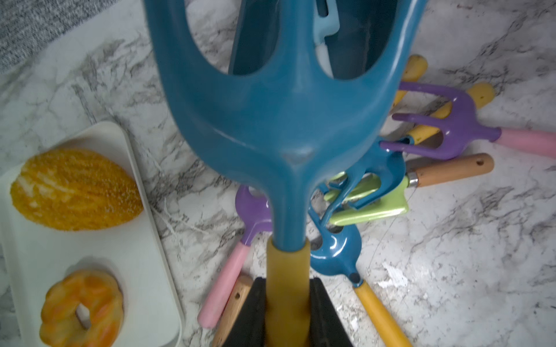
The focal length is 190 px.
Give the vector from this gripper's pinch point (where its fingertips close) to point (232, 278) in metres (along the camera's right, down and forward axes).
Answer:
(-0.061, 0.063, 0.135)

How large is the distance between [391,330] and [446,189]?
16.1 centimetres

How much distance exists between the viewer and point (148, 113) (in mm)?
276

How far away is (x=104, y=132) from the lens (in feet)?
0.90

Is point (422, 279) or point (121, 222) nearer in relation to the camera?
point (422, 279)

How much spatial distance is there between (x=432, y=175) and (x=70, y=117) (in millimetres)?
492

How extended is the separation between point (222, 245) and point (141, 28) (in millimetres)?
320

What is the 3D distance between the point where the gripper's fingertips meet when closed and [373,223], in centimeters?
17.6

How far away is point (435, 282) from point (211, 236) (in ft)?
0.90

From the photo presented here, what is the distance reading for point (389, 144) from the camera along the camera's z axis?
8.78 inches

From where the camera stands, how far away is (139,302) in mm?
253

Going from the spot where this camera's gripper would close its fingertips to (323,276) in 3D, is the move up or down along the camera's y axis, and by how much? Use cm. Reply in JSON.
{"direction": "down", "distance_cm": 6.3}

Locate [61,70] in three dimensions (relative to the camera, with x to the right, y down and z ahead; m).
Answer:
(-0.340, -0.152, 0.297)

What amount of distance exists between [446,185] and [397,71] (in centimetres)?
22.9

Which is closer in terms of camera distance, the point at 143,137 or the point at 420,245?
the point at 420,245

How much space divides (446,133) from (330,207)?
0.15m

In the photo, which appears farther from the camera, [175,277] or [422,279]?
[175,277]

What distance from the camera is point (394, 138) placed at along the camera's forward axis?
0.24m

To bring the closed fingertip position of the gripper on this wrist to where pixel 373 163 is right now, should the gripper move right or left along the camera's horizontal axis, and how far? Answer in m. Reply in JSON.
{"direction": "right", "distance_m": 0.104}

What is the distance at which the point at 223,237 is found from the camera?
25.2 centimetres

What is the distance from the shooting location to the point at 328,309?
7.2cm

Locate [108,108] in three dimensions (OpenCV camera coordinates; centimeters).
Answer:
(-25.8, -9.3, 28.4)

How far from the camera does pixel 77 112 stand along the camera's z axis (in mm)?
288

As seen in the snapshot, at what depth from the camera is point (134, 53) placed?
28.6 centimetres

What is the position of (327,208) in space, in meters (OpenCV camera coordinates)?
(0.050, 0.036, 0.228)
